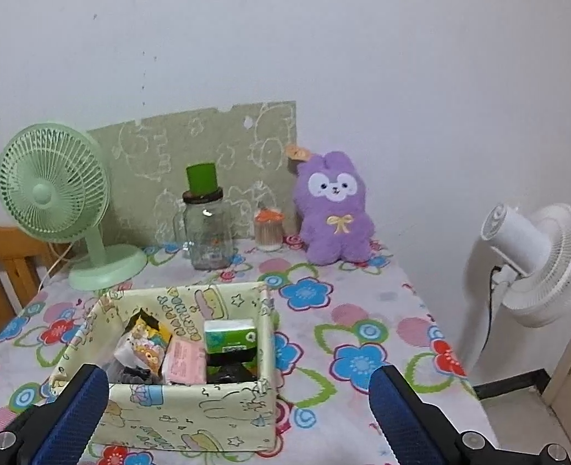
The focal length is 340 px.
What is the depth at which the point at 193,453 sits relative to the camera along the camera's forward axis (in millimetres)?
259

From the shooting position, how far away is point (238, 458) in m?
0.26

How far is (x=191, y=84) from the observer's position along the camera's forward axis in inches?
24.08

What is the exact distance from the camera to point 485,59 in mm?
612

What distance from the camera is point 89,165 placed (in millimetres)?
456

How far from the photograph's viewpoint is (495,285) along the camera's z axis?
64.4 cm

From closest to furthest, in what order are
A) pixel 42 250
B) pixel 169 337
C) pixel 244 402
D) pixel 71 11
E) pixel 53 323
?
1. pixel 244 402
2. pixel 169 337
3. pixel 53 323
4. pixel 71 11
5. pixel 42 250

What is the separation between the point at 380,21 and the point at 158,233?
66.9cm

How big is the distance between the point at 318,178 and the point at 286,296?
23.6 centimetres

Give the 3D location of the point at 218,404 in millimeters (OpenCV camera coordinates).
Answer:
(-48, 128, 227)

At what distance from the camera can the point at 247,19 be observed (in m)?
0.57

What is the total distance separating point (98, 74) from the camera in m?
0.58

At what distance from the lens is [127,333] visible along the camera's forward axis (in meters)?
0.31

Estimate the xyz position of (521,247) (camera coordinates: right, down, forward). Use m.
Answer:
(0.496, 0.012, 0.581)

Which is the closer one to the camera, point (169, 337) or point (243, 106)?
point (169, 337)

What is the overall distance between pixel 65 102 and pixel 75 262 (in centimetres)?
35.8

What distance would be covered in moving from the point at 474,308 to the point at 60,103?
1178 millimetres

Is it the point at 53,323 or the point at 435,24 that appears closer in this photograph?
the point at 53,323

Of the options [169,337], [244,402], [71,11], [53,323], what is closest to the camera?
[244,402]

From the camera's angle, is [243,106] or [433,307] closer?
[243,106]

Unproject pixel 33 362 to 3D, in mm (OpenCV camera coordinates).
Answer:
(-362, 180, 363)

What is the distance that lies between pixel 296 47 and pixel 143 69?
30.6 centimetres

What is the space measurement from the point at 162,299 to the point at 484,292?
860 millimetres
